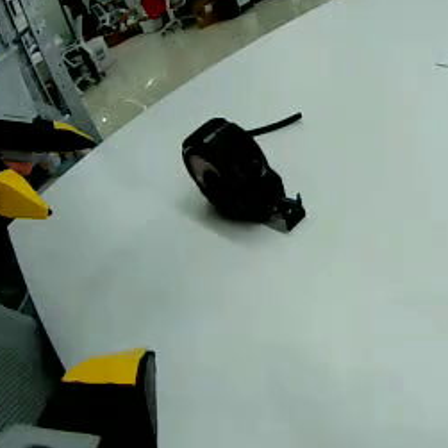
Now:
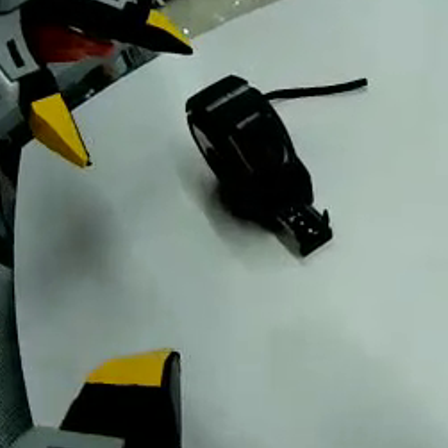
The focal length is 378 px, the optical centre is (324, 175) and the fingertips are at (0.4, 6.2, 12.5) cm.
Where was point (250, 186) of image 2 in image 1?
[239, 195]
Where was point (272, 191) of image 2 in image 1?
[255, 195]
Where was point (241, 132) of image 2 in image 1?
[233, 153]
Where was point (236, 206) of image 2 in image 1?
[229, 212]
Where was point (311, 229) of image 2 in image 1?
[290, 210]
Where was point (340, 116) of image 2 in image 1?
[286, 145]
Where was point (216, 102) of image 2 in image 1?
[209, 136]
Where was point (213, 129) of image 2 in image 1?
[211, 155]
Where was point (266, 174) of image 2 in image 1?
[252, 181]
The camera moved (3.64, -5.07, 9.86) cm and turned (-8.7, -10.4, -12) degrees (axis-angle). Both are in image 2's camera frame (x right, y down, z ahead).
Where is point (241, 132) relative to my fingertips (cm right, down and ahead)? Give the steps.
In image 1: (233, 153)
Lens distortion: small
Corrected for the turn = (233, 153) rotated by (8.7, 10.4, 12) degrees = (314, 85)
Disparity in x = 314 - 241 = 73 px
Pixels from centre = 314 - 324 = -10 px
Depth = (focal length * move right - pixels from centre * move ahead) / disparity = (378 * 3.64 - (-10) * 9.86) / 73 = (1375.92 - (-98.6)) / 73 = 1474.52 / 73 = 20.2 cm
Right of the camera = (x - centre x) * depth / focal length = (241 - 324) * 20.2 / 378 = -4.4 cm
Down from the camera = (y - centre y) * depth / focal length = (132 - 175) * 20.2 / 378 = -2.3 cm
From the fingertips = (right, down, depth) - fingertips = (-4.4, -2.3, 20.2) - (0.4, 6.2, 12.5) = (-4.8, -8.5, 7.7) cm
Between the fingers? no
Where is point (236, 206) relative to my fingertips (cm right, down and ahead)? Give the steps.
In image 1: (229, 212)
Lens distortion: small
Corrected for the turn = (229, 212) rotated by (8.7, 10.4, 12) degrees = (300, 142)
Disparity in x = 300 - 236 = 64 px
Pixels from centre = 300 - 324 = -24 px
Depth = (focal length * move right - pixels from centre * move ahead) / disparity = (378 * 3.64 - (-24) * 9.86) / 64 = (1375.92 - (-236.64)) / 64 = 1612.56 / 64 = 25.2 cm
Right of the camera = (x - centre x) * depth / focal length = (236 - 324) * 25.2 / 378 = -5.9 cm
Down from the camera = (y - centre y) * depth / focal length = (206 - 175) * 25.2 / 378 = 2.1 cm
From the fingertips = (right, down, depth) - fingertips = (-5.9, 2.1, 25.2) - (0.4, 6.2, 12.5) = (-6.3, -4.1, 12.7) cm
Between the fingers? no
